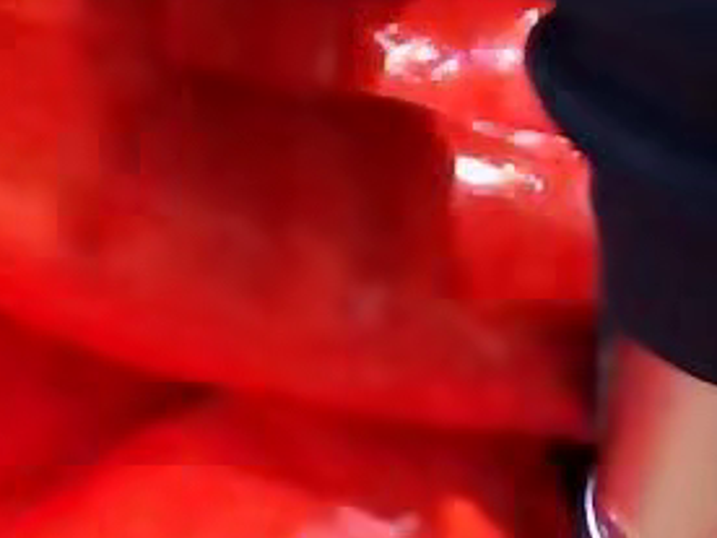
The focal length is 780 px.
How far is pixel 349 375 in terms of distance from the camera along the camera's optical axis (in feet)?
0.292

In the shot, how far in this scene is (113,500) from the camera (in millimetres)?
93

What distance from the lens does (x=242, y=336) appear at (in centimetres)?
8.7

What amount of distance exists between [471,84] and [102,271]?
0.052 metres

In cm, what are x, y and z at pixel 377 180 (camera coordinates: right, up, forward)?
(0.2, 1.0, 8.9)

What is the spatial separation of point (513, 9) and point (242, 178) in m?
0.047

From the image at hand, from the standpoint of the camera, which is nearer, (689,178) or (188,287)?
(689,178)

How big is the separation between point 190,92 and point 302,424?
0.042 m

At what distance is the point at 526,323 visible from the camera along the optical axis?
88mm

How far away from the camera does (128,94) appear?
0.282 ft

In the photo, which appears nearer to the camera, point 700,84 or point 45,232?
point 700,84

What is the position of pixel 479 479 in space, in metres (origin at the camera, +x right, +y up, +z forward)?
(0.015, -0.027, 0.099)

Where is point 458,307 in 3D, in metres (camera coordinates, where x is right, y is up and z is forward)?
(0.011, -0.004, 0.088)

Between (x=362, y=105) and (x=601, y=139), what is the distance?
0.037 meters

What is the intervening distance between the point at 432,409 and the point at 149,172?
0.041 m

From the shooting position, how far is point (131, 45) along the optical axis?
0.298 ft

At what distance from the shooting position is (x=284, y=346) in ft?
0.286

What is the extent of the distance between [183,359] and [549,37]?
0.172 feet

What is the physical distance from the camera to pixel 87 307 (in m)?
0.086

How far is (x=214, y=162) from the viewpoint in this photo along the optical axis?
0.282ft
